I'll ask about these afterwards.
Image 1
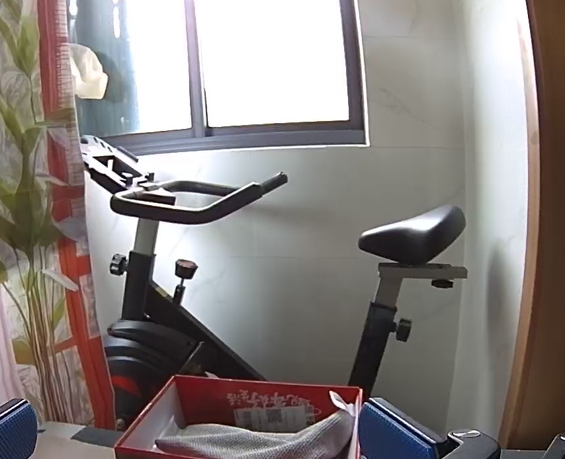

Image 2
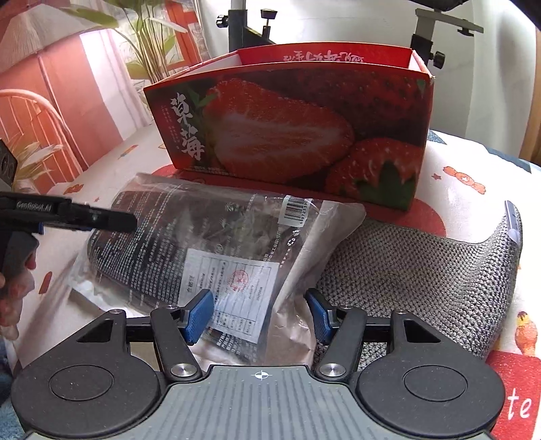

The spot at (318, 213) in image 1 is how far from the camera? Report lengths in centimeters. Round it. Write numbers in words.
one hundred thirty-eight centimetres
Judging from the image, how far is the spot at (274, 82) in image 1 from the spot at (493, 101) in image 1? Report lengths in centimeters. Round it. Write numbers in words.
seventy-four centimetres
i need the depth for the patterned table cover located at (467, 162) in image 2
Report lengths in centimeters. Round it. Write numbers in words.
twenty-four centimetres
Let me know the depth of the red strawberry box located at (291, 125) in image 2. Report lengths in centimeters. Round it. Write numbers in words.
twenty-one centimetres
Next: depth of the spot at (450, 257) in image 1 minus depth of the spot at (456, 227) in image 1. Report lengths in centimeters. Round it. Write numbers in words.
thirty-six centimetres
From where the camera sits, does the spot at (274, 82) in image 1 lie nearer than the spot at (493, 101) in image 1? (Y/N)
N
